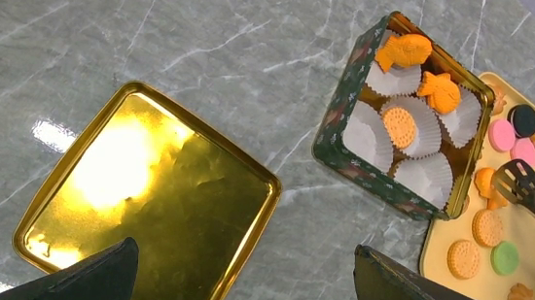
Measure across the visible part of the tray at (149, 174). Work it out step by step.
Actual size ≈ 18.3 cm
Edges: (61, 158), (243, 263)
Size in pixels = √((243 − 61)² + (263 − 158)²) = 210 px
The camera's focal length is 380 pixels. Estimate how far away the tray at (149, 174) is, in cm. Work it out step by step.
Distance = focal length × actual size ÷ size in pixels = 380 × 18.3 ÷ 210 = 33.1 cm
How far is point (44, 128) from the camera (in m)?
0.311
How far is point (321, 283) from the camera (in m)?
0.399
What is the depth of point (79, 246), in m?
0.315
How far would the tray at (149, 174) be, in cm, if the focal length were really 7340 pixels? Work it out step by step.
Distance = focal length × actual size ÷ size in pixels = 7340 × 18.3 ÷ 210 = 639.6 cm
